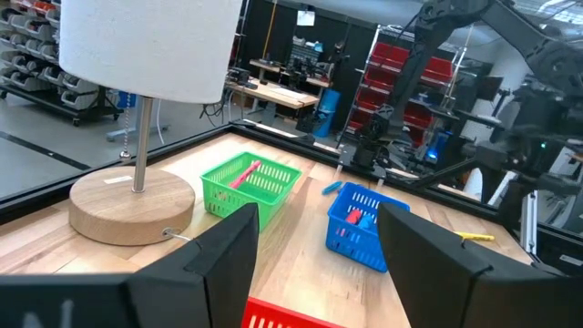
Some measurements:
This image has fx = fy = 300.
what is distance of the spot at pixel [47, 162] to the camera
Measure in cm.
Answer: 210.4 cm
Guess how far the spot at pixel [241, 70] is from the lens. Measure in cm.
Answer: 230.0 cm
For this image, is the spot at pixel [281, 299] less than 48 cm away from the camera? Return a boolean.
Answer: True
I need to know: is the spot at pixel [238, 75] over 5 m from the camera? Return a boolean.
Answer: False
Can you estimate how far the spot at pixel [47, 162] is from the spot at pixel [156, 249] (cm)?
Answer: 239.9 cm
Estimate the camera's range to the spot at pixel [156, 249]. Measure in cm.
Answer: 33.6 cm
